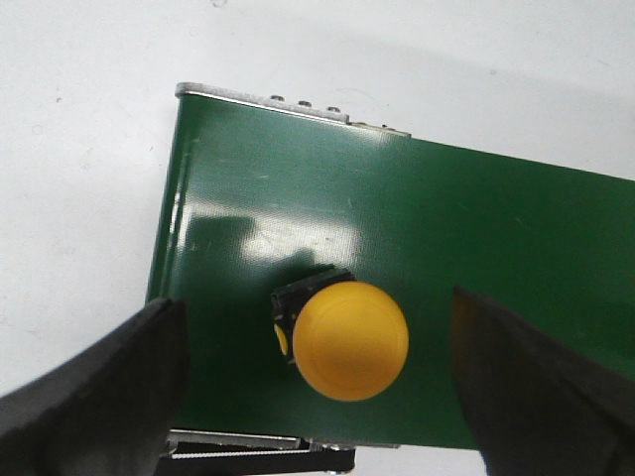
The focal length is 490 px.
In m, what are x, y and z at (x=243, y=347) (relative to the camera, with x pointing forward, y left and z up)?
(0.223, 0.034, -0.060)

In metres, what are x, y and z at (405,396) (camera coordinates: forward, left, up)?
(0.236, -0.042, -0.087)

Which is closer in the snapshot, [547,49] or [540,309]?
[540,309]

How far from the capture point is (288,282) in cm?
22.8

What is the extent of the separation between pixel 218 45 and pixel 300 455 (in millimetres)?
229

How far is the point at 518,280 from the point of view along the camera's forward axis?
24.8 centimetres

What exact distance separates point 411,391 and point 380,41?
206 millimetres

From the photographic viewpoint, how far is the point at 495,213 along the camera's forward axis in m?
0.246

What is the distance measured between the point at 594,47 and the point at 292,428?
0.311 m

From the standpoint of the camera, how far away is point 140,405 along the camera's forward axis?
9.1 cm

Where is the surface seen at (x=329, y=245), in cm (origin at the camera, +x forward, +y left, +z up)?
(23.2, -0.5, -1.4)

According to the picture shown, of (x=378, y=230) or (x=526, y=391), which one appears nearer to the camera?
(x=526, y=391)

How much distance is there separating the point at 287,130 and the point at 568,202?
0.489ft

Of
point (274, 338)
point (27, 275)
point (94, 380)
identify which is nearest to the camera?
point (94, 380)

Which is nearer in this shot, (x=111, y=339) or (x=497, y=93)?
(x=111, y=339)

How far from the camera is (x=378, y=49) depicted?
0.305 m

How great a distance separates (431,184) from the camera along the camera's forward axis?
0.788 feet

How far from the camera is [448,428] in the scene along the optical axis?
0.786 feet

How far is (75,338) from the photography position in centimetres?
27.4

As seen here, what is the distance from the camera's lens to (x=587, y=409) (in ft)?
0.230

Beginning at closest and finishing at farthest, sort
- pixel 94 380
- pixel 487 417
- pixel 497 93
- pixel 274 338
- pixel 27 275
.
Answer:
1. pixel 94 380
2. pixel 487 417
3. pixel 274 338
4. pixel 27 275
5. pixel 497 93

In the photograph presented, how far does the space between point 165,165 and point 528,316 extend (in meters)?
0.214

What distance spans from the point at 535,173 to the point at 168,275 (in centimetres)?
18.7
